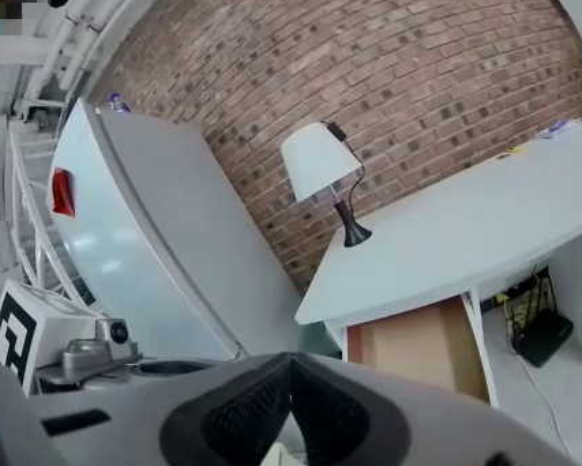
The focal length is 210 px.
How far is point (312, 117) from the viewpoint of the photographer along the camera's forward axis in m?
0.827

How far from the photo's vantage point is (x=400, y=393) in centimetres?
5.8

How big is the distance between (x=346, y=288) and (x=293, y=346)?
0.473m

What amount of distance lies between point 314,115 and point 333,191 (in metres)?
0.431

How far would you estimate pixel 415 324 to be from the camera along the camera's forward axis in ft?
1.499

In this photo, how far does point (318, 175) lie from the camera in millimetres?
520

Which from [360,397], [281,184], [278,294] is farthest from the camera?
[281,184]

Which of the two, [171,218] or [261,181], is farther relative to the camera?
[261,181]

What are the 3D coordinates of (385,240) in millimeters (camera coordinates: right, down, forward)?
(257, 18, 533)

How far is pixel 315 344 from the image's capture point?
911 mm

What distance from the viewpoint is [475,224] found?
34.7cm

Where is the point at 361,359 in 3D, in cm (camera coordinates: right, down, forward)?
(19.0, 33.5, 47.5)

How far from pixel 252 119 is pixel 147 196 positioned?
2.046 feet

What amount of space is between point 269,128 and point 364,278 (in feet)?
2.558

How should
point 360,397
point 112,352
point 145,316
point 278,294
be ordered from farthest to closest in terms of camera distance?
point 278,294
point 145,316
point 112,352
point 360,397

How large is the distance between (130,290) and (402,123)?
114.1cm

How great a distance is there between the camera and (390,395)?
57 mm

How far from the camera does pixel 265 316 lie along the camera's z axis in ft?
2.263

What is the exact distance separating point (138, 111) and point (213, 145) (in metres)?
0.640

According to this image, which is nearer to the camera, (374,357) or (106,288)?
(374,357)

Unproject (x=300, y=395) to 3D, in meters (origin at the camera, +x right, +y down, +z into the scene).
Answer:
(0.005, 0.084, 0.088)

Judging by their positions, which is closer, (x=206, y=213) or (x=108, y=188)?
(x=108, y=188)

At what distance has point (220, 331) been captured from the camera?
0.483 metres
